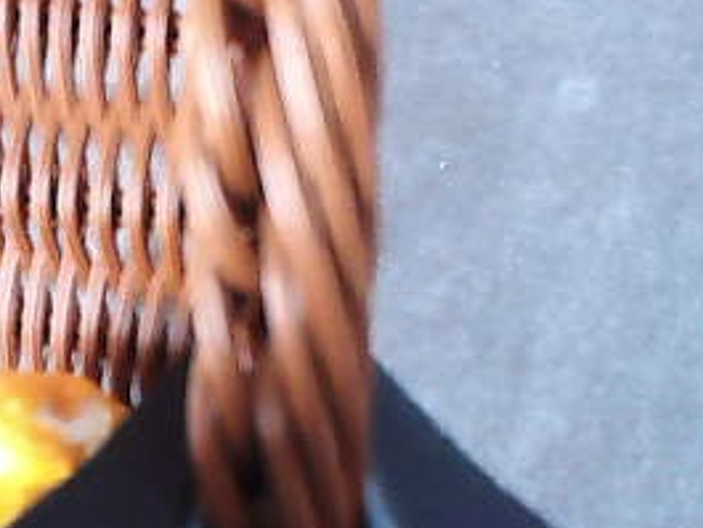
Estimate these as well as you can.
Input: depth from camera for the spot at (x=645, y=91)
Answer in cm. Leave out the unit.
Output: 31.8
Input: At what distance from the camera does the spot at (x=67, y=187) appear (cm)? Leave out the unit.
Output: 17.0
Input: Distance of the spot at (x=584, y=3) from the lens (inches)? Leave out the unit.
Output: 12.9
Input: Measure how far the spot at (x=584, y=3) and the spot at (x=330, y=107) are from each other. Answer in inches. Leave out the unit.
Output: 10.2
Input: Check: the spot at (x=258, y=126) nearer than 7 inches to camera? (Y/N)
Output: Y
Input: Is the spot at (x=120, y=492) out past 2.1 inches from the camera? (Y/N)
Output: Y
